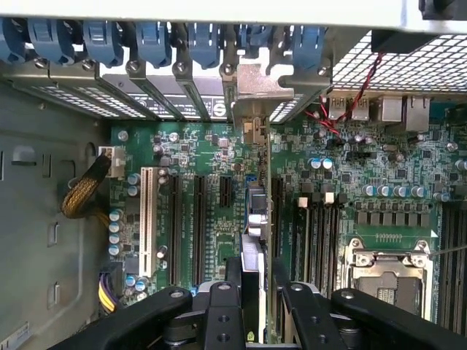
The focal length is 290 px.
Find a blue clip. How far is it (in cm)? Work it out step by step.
Location: (152, 40)
Edges: (138, 46), (168, 42)
Apparent span = sqrt((168 - 138)^2 + (46 - 42)^2) = 30 px
Actual span: about 1.2 cm
Depth = focal length * actual span / apparent span = 290 * 1.2 / 30 = 11.6 cm
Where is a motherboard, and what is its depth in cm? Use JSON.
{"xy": [204, 146], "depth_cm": 23.2}
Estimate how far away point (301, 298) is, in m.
0.106
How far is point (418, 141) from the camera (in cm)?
22.7
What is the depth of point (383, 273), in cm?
23.2
